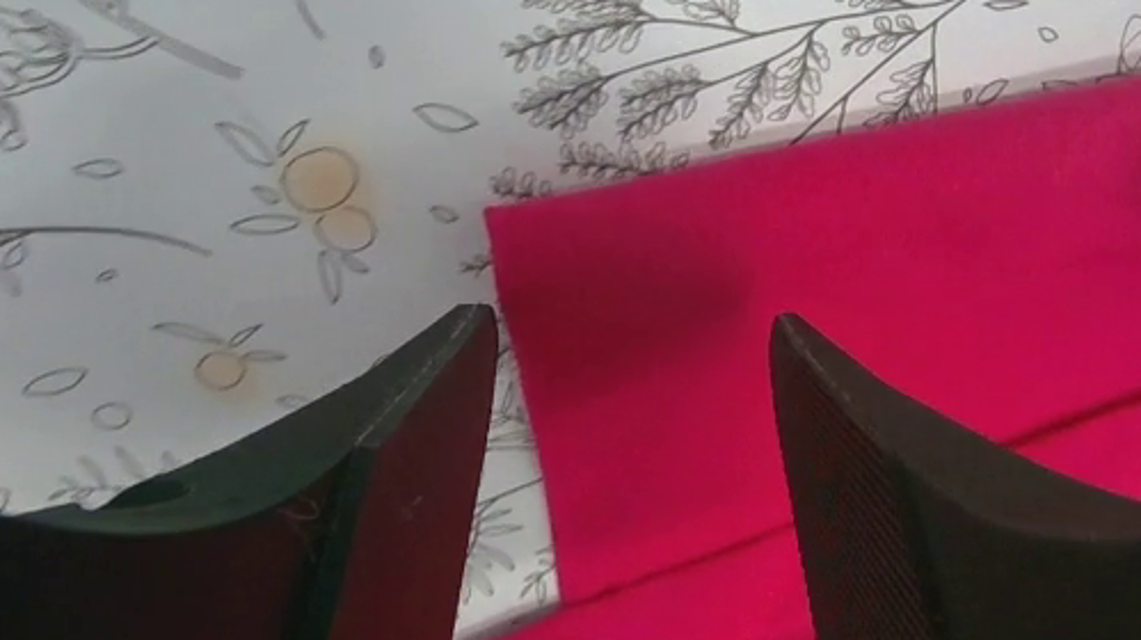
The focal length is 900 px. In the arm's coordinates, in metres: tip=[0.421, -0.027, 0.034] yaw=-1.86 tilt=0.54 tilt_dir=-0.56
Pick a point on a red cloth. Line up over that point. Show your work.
Red cloth: pixel (1121, 275)
Going straight down, the gripper lands at: (612, 286)
Gap right in the picture ≈ 0.105 m
Gap up in the picture ≈ -0.005 m
Picture right, in the arm's axes = (cos(yaw), sin(yaw)) = (cos(-1.86), sin(-1.86)) = (-0.285, -0.958)
Picture up, in the arm's axes = (-sin(yaw), cos(yaw)) = (0.958, -0.285)
Move = gap right · picture right + gap up · picture up = 0.105 · (-0.285, -0.958) + (-0.005) · (0.958, -0.285) = (-0.035, -0.099) m
New position = tip + move = (0.421, -0.027) + (-0.035, -0.099) = (0.386, -0.126) m
Length of the move = √((-0.035)² + (-0.099)²) = 0.105 m
Lined up to begin with (within 0.02 m)? 0.105 ≥ 0.02, so no
